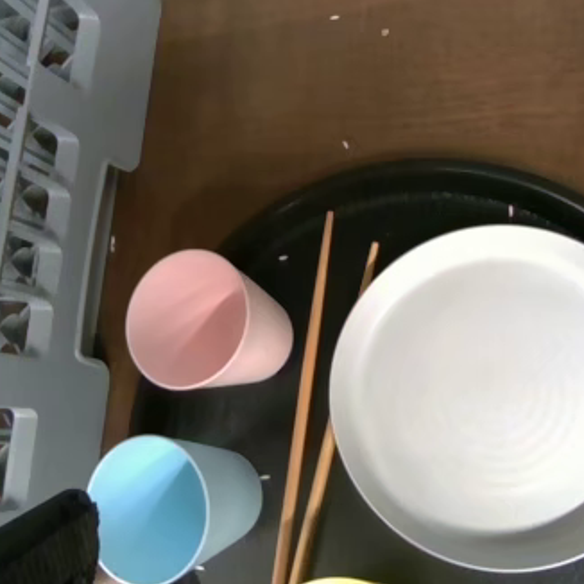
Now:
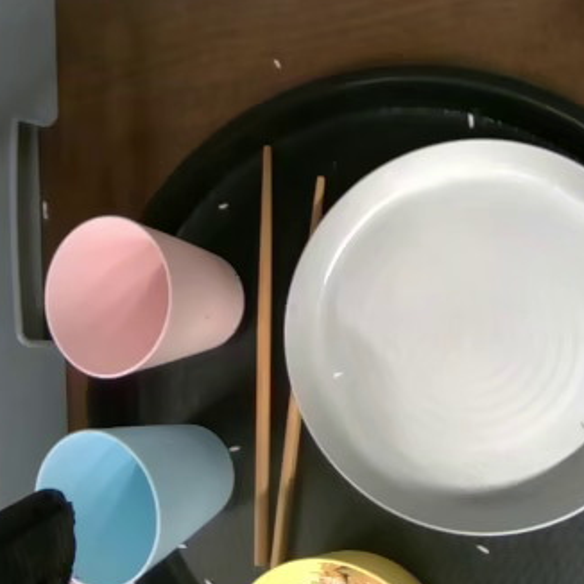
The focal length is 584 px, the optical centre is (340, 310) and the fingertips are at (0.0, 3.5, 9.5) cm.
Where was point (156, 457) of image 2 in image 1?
[208, 467]
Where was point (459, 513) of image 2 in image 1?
[473, 550]
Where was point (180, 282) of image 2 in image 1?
[253, 312]
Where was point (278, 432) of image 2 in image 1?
[310, 464]
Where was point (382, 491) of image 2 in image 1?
[404, 523]
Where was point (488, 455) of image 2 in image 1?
[503, 501]
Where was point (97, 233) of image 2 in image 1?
[186, 262]
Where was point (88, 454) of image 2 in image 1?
[144, 457]
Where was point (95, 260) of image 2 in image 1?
[179, 285]
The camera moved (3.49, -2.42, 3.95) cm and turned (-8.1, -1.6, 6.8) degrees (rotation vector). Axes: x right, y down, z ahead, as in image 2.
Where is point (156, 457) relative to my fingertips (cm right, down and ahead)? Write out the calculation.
Same point in image 1: (208, 467)
Lens distortion: small
Corrected for the turn = (208, 467) rotated by (8.1, 1.6, -6.8) degrees = (243, 394)
Shift in x = 243 - 156 = 87 px
Pixels from centre = 243 - 340 = -97 px
Depth = (focal length · move right - pixels from centre · move ahead) / shift = (584 · 3.49 - (-97) · 3.95) / 87 = (2038.16 - (-383.15)) / 87 = 2421.31 / 87 = 27.8 cm
Right of the camera = (x - centre x) · depth / focal length = (156 - 340) · 27.8 / 584 = -8.8 cm
Down from the camera = (y - centre y) · depth / focal length = (457 - 310) · 27.8 / 584 = 7.0 cm
From the fingertips = (right, down, depth) - fingertips = (-8.8, 7.0, 27.8) - (0.0, 3.5, 9.5) = (-8.8, 3.5, 18.3) cm
Is that point where the fingertips would close? no
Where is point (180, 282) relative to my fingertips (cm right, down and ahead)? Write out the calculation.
Same point in image 1: (253, 312)
Lens distortion: small
Corrected for the turn = (253, 312) rotated by (8.1, 1.6, -6.8) degrees = (265, 239)
Shift in x = 265 - 180 = 85 px
Pixels from centre = 265 - 340 = -75 px
Depth = (focal length · move right - pixels from centre · move ahead) / shift = (584 · 3.49 - (-75) · 3.95) / 85 = (2038.16 - (-296.25)) / 85 = 2334.41 / 85 = 27.5 cm
Right of the camera = (x - centre x) · depth / focal length = (180 - 340) · 27.5 / 584 = -7.5 cm
Down from the camera = (y - centre y) · depth / focal length = (282 - 310) · 27.5 / 584 = -1.3 cm
From the fingertips = (right, down, depth) - fingertips = (-7.5, -1.3, 27.5) - (0.0, 3.5, 9.5) = (-7.5, -4.8, 18.0) cm
Is that point where the fingertips would close? no
